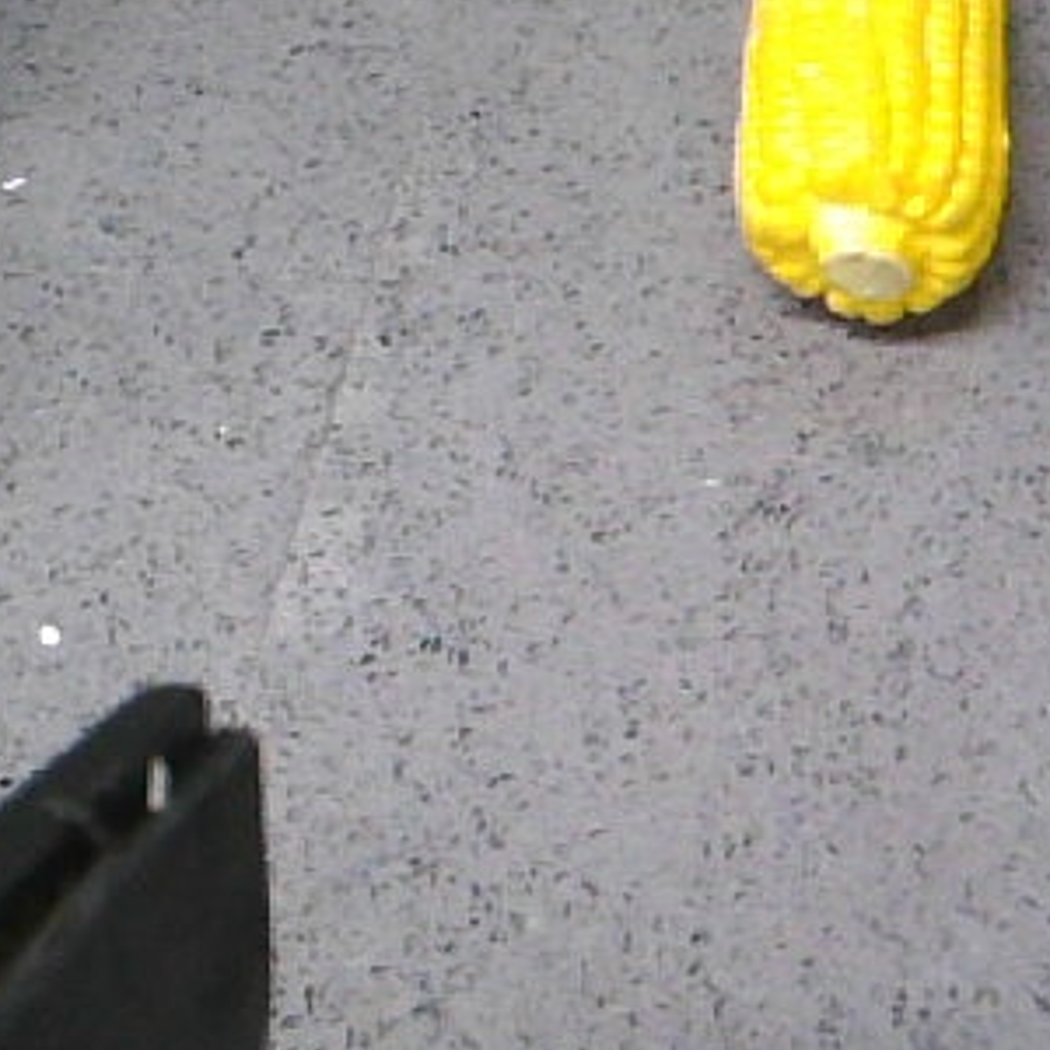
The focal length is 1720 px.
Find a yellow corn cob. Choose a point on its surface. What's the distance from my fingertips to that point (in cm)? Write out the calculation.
Where the fingertips would meet: pixel (767, 796), depth ~ 11.7 cm
Yellow corn cob: pixel (869, 145), depth ~ 30.3 cm
Forward = object depth - fingertip depth = 30.3 - 11.7 = 18.6 cm
Right of the fingertips ~ 2.3 cm
Down from the fingertips ~ -6.3 cm
Total distance = sqrt(forward**2 + right**2 + down**2) = sqrt(18.6**2 + 2.3**2 + (-6.3)**2) = 19.8 cm
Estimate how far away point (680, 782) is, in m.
0.28
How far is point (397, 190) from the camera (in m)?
0.36
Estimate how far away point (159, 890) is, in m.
0.10
